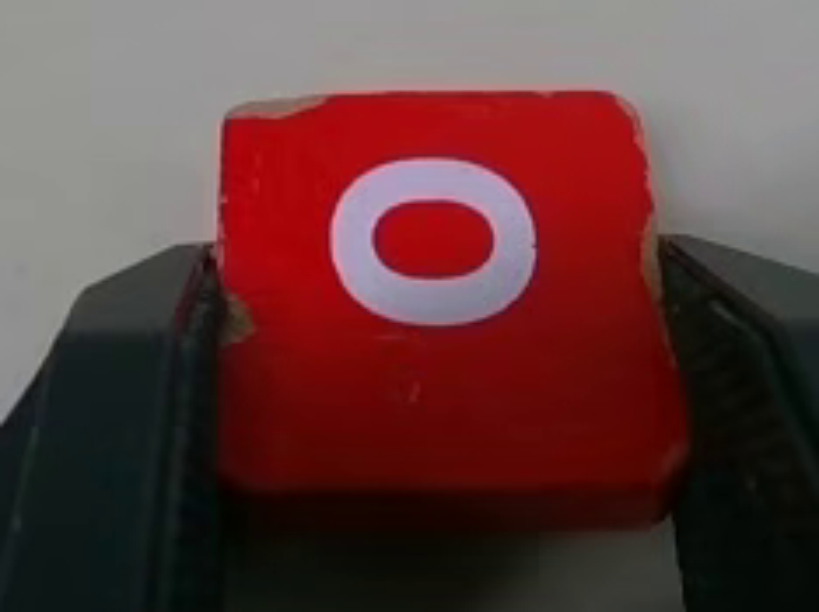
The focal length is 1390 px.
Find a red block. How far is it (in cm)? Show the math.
Position in the image: (442, 354)
Edge pixels: (232, 309), (659, 309)
Size in pixels = 659 − 232 = 427 px
Physical size ≈ 2.8 cm
Depth = focal length × physical size / size in pixels = 1390 × 2.8 / 427 = 9.1 cm
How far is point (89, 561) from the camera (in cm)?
6.3
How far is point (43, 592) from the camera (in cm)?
6.2
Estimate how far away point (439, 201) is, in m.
0.095
